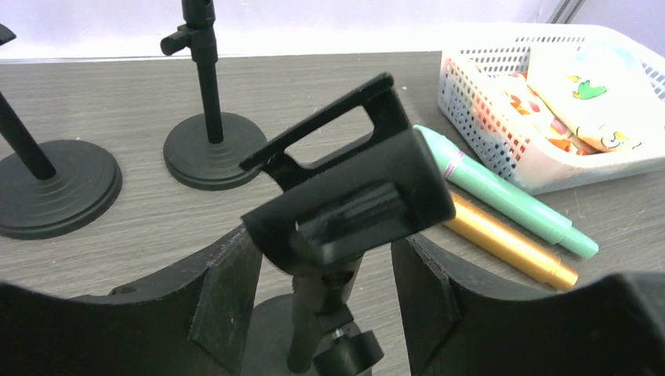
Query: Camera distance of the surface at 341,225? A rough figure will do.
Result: around 3 in
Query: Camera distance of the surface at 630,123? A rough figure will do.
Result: around 17 in
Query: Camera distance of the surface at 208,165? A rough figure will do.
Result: around 14 in
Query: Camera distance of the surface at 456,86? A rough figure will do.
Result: around 17 in
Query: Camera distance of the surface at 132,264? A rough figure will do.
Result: around 11 in
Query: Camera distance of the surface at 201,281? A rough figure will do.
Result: around 3 in
